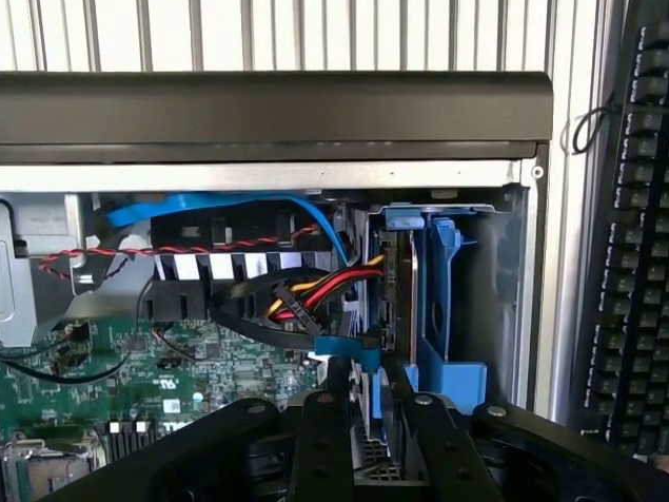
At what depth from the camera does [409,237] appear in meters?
0.195

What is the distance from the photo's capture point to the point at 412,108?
0.167 metres

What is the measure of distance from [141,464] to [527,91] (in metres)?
0.182

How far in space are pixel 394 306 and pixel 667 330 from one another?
0.286m

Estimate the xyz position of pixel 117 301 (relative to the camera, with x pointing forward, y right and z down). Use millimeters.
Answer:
(337, -178, 41)

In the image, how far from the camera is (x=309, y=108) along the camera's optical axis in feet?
0.543

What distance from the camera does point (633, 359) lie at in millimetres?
339

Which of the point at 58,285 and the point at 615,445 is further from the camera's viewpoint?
the point at 615,445

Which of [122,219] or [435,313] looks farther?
[435,313]

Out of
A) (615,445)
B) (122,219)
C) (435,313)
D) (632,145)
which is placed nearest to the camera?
(122,219)

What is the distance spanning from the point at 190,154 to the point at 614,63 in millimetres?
358

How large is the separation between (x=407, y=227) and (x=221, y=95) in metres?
0.094

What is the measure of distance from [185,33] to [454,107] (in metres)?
0.255

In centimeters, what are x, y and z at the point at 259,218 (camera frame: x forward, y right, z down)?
(23.6, -4.3, -1.8)

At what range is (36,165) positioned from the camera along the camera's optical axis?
0.545ft

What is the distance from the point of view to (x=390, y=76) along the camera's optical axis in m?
0.170

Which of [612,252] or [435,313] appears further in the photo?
[612,252]

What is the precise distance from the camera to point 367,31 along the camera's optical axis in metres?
0.333

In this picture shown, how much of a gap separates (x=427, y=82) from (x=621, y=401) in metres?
0.337

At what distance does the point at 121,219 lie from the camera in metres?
0.190

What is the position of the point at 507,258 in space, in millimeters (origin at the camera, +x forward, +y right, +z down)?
(208, 87, 4)

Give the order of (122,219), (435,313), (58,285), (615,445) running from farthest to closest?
1. (615,445)
2. (58,285)
3. (435,313)
4. (122,219)

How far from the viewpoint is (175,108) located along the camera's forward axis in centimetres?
16.3
